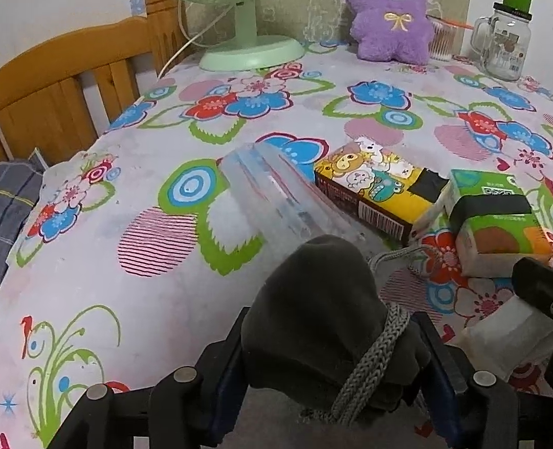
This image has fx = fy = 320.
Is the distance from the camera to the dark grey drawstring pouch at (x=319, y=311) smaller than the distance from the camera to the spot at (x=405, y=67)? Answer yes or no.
Yes
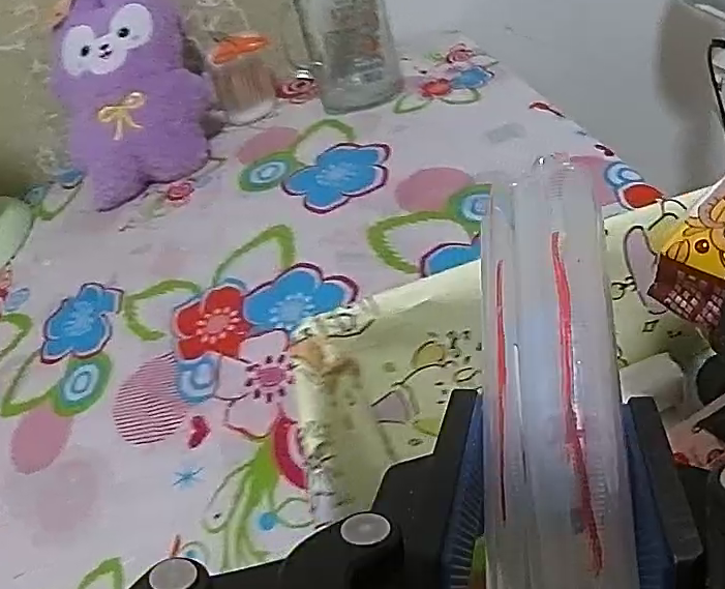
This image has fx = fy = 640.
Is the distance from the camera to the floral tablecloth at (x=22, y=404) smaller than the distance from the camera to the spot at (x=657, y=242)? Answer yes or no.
No
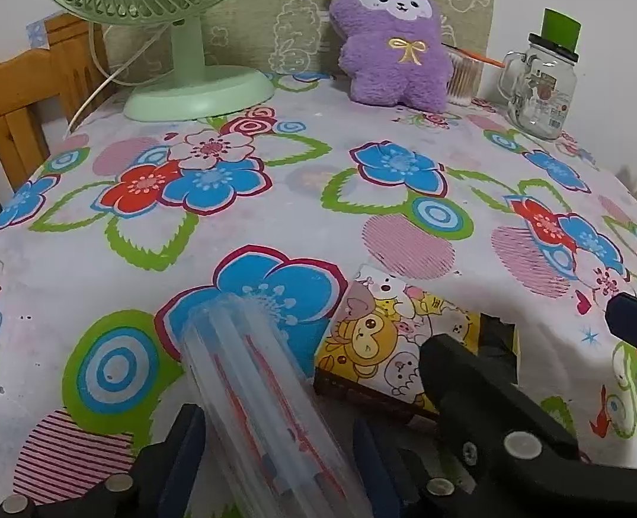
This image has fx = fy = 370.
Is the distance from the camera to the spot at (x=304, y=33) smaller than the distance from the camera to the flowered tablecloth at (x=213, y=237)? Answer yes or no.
No
